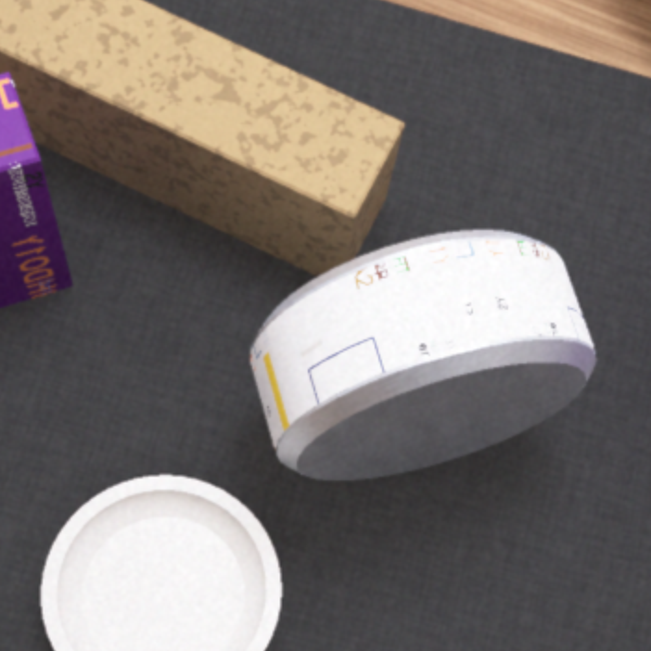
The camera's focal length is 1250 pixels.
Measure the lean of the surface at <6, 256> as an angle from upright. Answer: 0 degrees
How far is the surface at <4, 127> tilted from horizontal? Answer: 0 degrees
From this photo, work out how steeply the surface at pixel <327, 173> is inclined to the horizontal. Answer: 0 degrees
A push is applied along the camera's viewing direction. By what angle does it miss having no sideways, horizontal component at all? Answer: 24 degrees
